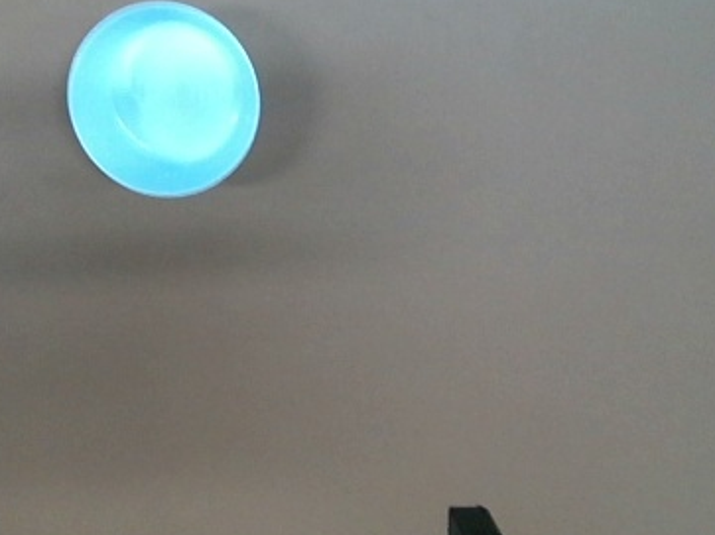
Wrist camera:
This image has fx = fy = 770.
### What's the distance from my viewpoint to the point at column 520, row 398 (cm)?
58.6

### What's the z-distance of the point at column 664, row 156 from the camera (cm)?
53.0

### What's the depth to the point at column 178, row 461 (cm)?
59.1

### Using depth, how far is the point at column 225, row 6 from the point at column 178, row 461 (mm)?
344

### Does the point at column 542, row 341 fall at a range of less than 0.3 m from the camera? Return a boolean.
False

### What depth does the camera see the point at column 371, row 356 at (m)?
0.569

